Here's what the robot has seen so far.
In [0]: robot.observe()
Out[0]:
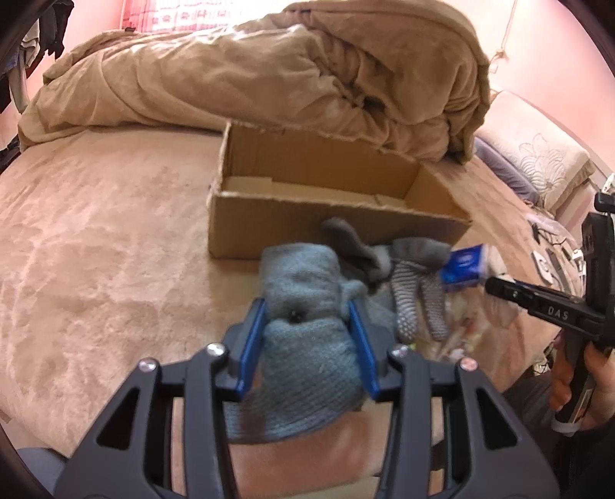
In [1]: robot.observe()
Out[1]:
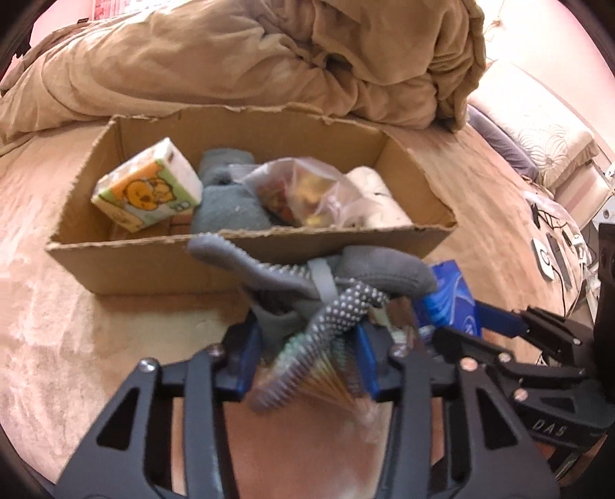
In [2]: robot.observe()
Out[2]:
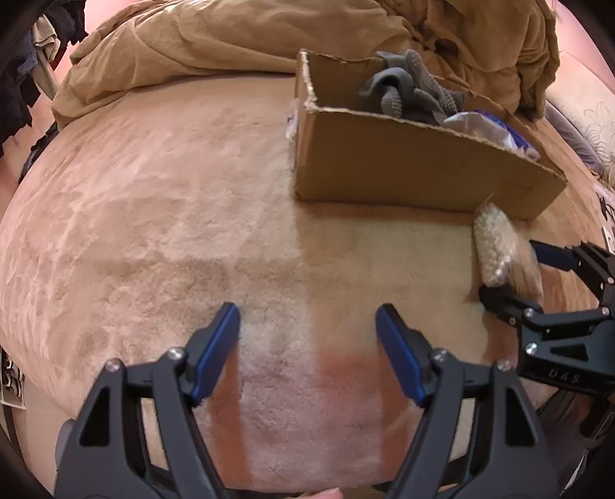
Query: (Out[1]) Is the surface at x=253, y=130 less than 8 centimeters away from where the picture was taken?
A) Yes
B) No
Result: B
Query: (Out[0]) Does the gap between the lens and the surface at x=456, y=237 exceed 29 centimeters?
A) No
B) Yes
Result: A
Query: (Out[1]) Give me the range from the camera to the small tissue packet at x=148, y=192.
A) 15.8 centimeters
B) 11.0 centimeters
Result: B
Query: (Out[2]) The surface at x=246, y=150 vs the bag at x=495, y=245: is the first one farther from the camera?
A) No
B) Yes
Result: B
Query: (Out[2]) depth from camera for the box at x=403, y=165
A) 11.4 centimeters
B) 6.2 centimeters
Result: A
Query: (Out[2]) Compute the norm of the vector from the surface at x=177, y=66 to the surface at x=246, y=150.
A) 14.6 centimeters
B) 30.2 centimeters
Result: B
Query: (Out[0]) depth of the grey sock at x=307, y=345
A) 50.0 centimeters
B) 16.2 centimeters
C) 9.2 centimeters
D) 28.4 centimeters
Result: C
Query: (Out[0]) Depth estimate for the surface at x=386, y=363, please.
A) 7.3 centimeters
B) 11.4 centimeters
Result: A
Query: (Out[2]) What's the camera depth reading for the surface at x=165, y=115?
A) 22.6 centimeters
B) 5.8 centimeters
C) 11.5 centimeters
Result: A
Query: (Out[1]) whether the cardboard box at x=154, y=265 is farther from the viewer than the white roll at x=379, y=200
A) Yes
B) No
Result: B
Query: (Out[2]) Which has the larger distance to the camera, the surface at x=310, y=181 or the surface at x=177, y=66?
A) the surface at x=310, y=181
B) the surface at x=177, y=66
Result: B
